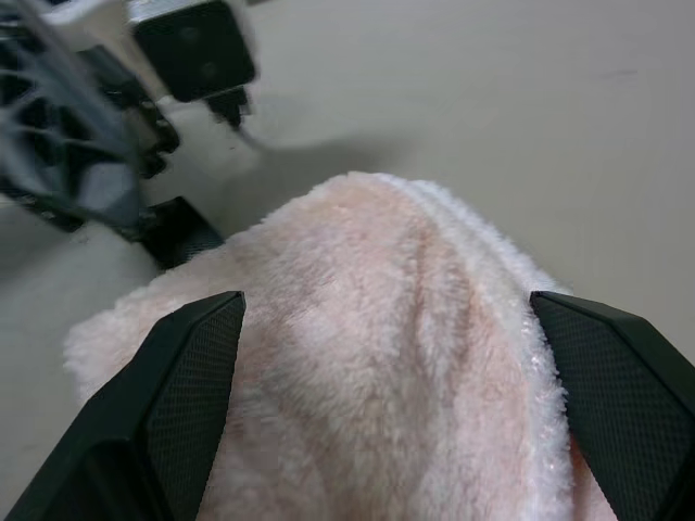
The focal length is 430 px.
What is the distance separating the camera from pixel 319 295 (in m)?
0.110

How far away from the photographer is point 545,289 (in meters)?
0.110

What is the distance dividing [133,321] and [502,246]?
0.102 m

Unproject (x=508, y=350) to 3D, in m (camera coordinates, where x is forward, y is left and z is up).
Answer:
(0.091, -0.036, -0.019)

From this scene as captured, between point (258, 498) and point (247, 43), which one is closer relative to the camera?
point (258, 498)

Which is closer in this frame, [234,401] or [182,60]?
[234,401]

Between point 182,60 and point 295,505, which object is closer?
point 295,505

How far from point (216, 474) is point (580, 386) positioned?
0.230 ft

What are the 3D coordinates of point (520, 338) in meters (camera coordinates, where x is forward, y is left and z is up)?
(0.091, -0.038, -0.016)

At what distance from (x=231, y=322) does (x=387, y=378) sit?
34 mm

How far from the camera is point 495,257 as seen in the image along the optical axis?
0.371 ft

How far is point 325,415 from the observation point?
8.6 centimetres

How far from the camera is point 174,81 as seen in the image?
15.6 cm

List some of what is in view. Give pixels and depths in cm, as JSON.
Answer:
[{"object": "towel", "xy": [369, 358], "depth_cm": 9.2}]

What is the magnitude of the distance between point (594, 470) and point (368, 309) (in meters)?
0.054

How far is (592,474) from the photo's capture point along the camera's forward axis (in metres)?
0.080

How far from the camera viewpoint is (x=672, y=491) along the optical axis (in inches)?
2.39

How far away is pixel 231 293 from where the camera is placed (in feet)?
0.286
